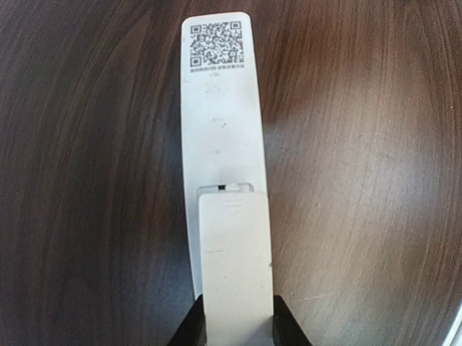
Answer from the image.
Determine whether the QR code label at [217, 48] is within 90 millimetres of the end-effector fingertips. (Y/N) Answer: N.
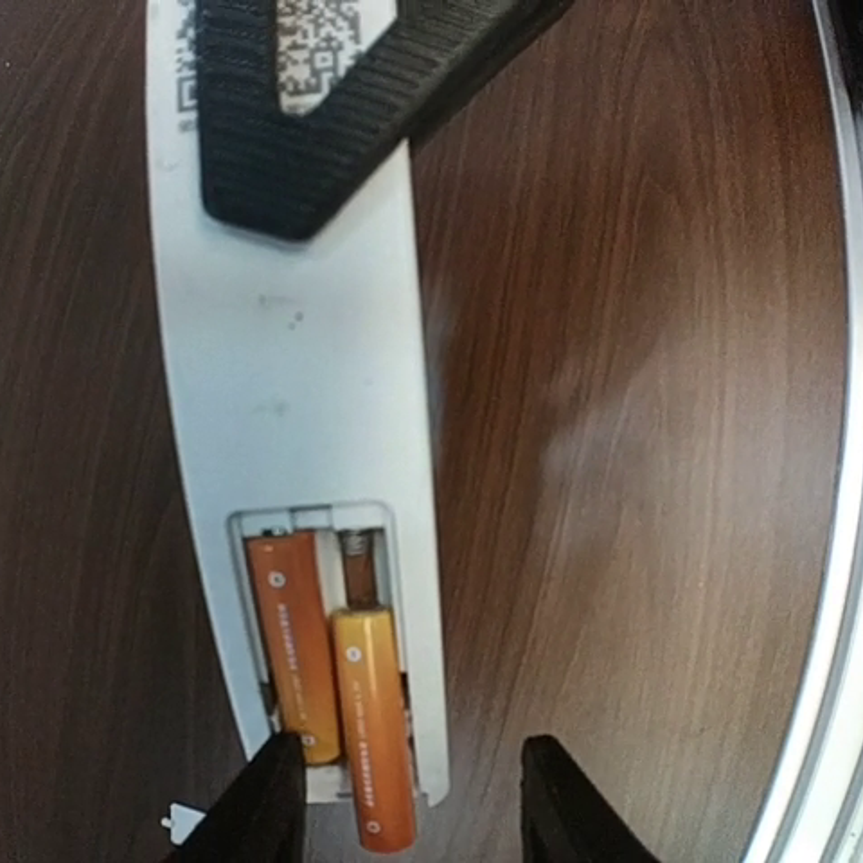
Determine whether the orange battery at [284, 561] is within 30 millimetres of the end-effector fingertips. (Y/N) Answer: N.
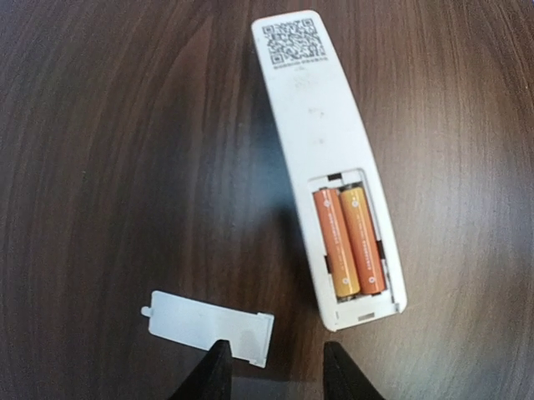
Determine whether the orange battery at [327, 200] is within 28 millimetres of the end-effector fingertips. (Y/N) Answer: N.
